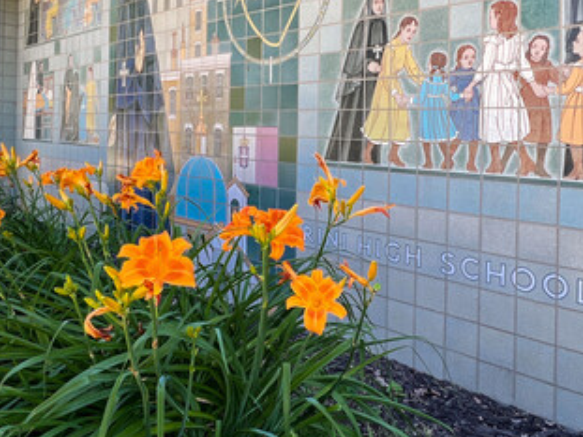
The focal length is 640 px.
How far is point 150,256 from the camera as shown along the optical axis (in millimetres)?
1272

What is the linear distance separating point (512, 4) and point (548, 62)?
31 centimetres

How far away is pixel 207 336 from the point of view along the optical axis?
1.82 metres

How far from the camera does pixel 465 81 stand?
2.82 metres

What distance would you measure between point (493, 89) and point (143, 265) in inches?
77.1

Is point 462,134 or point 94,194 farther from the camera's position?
point 462,134

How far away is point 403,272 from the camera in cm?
316

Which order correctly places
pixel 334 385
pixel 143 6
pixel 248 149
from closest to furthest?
pixel 334 385 < pixel 248 149 < pixel 143 6

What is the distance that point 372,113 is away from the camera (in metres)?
3.26

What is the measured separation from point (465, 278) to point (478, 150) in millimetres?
573

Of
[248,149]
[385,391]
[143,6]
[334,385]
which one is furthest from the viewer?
[143,6]

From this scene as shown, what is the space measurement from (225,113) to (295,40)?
34.6 inches

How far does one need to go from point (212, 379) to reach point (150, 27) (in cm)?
415

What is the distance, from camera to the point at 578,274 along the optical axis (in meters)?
2.48

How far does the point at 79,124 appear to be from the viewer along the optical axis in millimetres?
6398

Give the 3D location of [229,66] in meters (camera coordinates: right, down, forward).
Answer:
(-0.42, -1.04, 4.33)

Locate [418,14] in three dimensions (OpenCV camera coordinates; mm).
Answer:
(604, -971, 3016)

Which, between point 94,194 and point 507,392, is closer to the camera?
point 94,194

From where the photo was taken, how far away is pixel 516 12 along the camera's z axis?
2.63m

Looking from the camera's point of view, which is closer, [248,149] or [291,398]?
[291,398]

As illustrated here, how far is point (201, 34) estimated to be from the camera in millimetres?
4632

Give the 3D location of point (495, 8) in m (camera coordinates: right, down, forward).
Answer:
(0.87, -0.89, 2.71)

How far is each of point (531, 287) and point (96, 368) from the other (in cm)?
185
